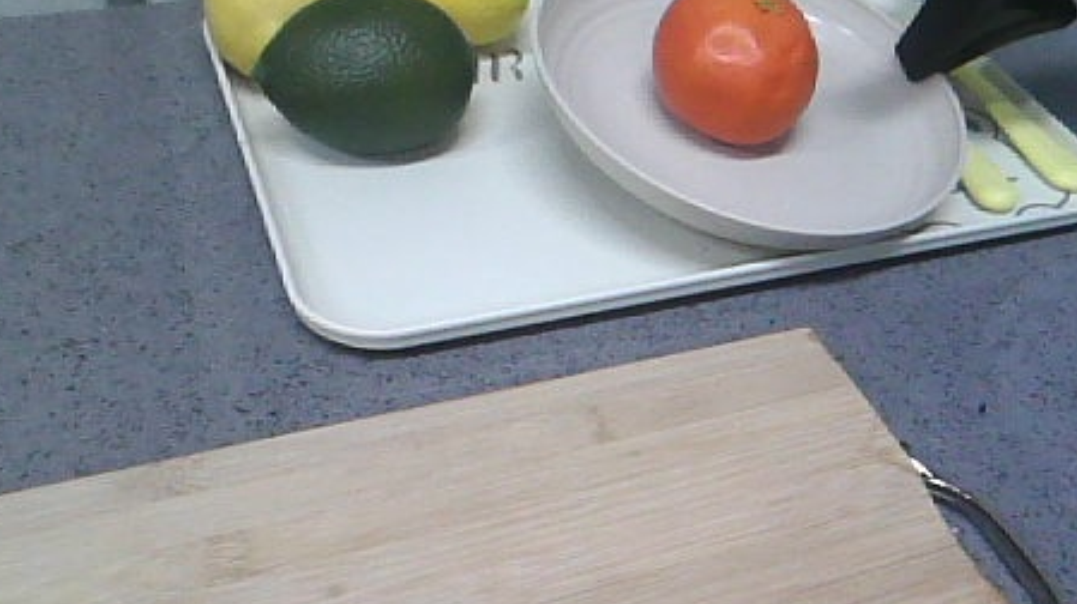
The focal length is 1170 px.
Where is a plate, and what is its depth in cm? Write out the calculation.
Pixel: (867, 166)
Edges: (539, 9), (953, 187)
Apparent size = √((953 - 539)² + (187 - 9)²) = 451 px
Actual size ≈ 20.1 cm
Distance from the camera = focal length · actual size / apparent size = 1170 · 20.1 / 451 = 52.1 cm
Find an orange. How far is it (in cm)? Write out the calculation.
Pixel: (732, 53)
Edges: (660, 21), (812, 97)
Apparent size = √((812 - 660)² + (97 - 21)²) = 170 px
Actual size ≈ 7.5 cm
Distance from the camera = focal length · actual size / apparent size = 1170 · 7.5 / 170 = 51.6 cm
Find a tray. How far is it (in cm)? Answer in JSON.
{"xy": [497, 233], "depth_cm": 48.6}
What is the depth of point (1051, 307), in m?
0.503
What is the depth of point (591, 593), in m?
0.352
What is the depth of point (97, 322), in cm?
42.7
